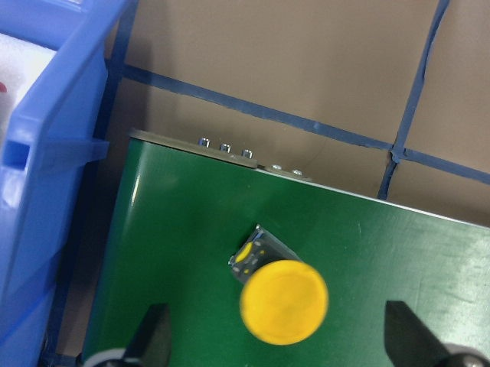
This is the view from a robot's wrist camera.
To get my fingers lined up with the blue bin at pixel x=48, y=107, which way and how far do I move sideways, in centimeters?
Left 9.4 cm.
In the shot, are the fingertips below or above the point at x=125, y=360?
Above.
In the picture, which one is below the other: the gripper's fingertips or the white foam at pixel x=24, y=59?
The gripper's fingertips.
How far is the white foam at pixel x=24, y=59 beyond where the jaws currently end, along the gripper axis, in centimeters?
~8.6 cm.
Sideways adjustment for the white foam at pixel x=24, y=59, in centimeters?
Left 15.9 cm.
